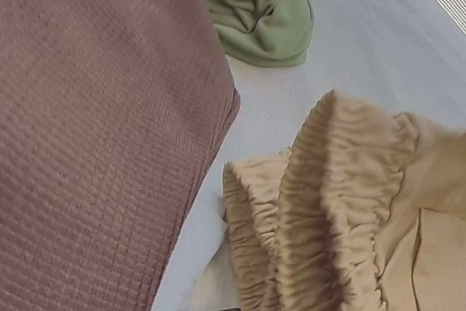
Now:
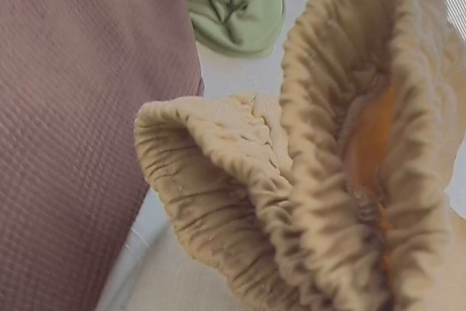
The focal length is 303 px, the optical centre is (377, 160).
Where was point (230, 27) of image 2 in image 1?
[259, 34]
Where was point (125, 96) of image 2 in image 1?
[149, 108]
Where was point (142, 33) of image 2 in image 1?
[163, 41]
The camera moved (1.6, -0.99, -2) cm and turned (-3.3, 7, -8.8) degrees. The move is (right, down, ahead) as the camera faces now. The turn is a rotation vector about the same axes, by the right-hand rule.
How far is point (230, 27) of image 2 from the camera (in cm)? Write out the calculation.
Same point in image 1: (259, 34)
Lens distortion: too large to triangulate
Depth ≈ 16.5 cm
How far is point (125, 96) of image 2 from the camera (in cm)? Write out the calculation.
Same point in image 1: (149, 108)
Lens distortion: too large to triangulate
Depth ≈ 9.4 cm
